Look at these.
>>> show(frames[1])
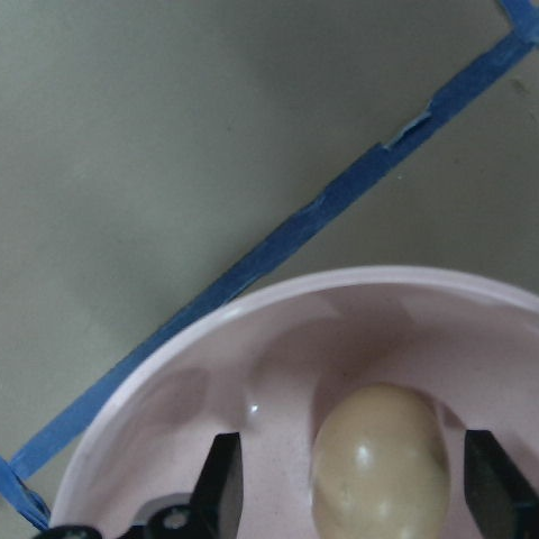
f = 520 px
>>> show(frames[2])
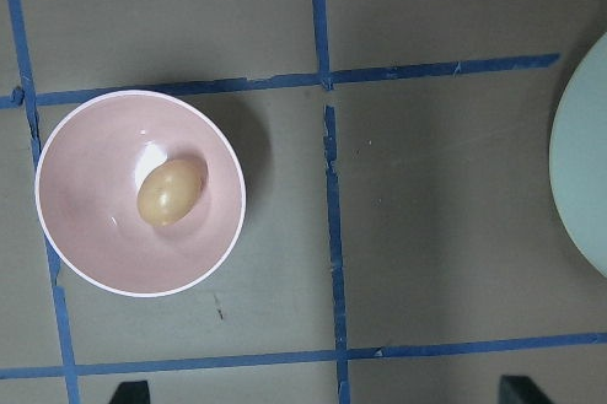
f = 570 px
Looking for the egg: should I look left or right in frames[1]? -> Right
